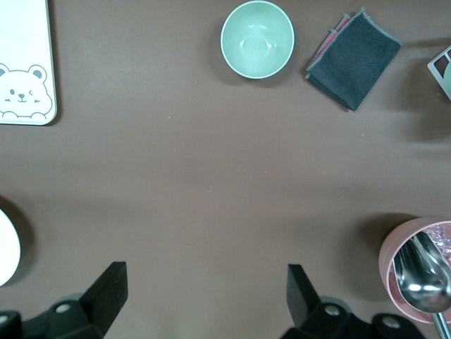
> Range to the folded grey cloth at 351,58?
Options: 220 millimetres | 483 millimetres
483 millimetres
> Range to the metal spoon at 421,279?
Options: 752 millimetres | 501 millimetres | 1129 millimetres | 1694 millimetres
501 millimetres
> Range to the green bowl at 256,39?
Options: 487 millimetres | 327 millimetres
487 millimetres
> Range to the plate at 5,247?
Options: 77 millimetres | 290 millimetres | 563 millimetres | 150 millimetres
563 millimetres
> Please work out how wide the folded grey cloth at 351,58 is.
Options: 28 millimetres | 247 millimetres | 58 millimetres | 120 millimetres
120 millimetres
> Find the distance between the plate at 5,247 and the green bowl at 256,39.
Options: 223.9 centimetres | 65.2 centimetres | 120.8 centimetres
65.2 centimetres
